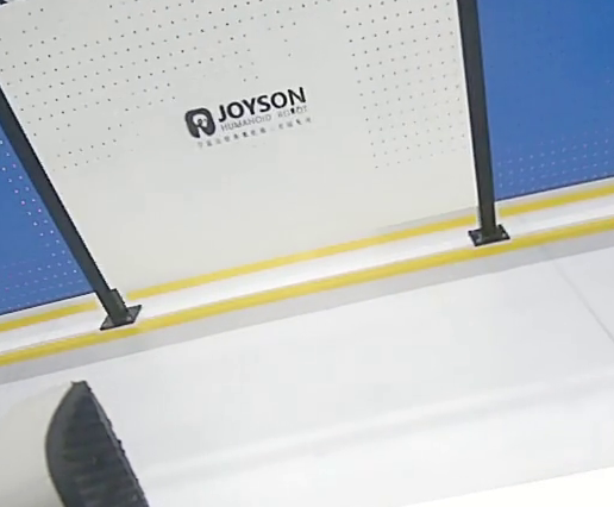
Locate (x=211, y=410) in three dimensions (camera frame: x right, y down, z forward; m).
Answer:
(-0.283, 0.444, 1.658)

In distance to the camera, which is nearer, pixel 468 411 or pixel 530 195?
pixel 468 411

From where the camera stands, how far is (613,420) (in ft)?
3.889

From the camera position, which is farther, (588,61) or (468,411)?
(588,61)

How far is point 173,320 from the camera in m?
2.158

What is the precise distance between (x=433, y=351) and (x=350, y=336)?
0.287 meters

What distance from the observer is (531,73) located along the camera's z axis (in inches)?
76.42

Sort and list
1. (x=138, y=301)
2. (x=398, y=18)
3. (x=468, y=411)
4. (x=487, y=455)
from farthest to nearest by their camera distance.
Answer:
(x=138, y=301) → (x=398, y=18) → (x=468, y=411) → (x=487, y=455)

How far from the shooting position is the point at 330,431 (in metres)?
1.438

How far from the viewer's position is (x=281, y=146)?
207.4 cm

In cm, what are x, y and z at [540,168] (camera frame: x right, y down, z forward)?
(82.7, -31.4, 205.5)

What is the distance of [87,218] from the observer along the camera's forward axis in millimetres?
2195

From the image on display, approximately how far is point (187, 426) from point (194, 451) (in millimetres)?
112

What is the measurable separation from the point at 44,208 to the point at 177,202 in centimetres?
44.1

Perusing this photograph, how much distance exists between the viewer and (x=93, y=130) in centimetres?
207.1

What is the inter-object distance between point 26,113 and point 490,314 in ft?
5.115

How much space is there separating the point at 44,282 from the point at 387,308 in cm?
128.5

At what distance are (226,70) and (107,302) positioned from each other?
3.129 ft

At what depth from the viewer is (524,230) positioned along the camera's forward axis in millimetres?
2061

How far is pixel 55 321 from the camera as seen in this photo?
2373 millimetres

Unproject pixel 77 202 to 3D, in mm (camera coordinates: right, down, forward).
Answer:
(-767, -156, 2175)

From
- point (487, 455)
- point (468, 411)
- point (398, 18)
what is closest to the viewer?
point (487, 455)
